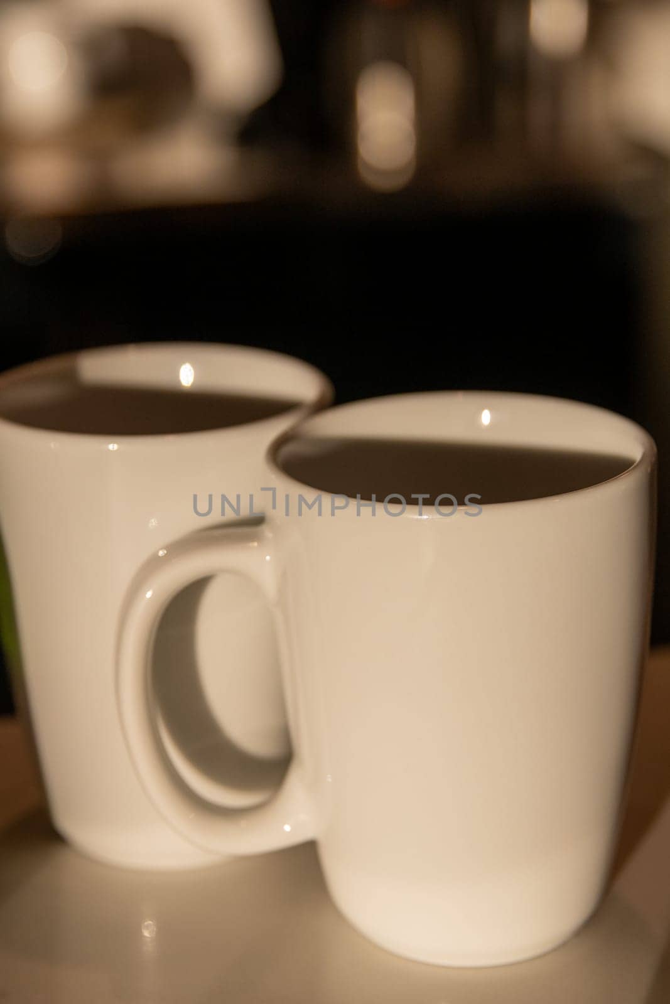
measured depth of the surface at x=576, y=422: 41.2 cm
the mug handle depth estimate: 38.1 cm
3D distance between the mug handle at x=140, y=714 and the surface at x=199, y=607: 3.1 cm
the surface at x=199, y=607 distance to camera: 40.0 cm
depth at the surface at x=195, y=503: 39.1 cm
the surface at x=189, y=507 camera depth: 39.1 cm
